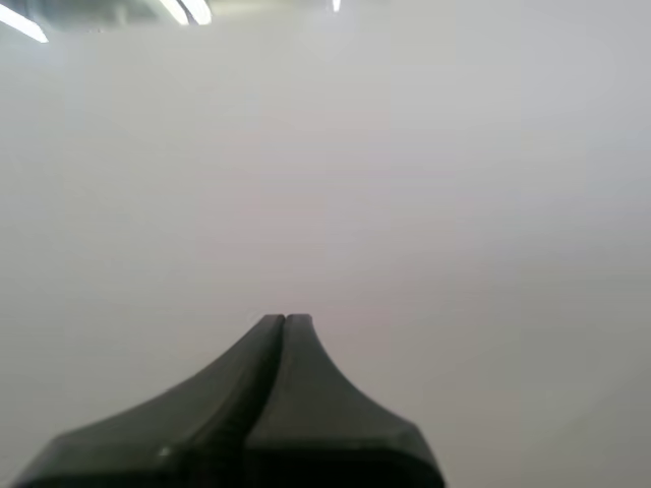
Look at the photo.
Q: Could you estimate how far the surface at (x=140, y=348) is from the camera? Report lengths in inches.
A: Approximately 17.7 inches.
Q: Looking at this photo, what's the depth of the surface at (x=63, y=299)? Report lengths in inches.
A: 17.2 inches or so.
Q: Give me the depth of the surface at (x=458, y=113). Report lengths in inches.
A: Its depth is about 16.1 inches.
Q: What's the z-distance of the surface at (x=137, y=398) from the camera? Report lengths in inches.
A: Depth: 17.8 inches.
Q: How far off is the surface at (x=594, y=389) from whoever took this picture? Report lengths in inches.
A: 18.1 inches.
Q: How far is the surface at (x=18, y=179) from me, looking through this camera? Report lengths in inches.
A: 16.4 inches or so.
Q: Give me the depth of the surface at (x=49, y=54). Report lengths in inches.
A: 15.7 inches or so.
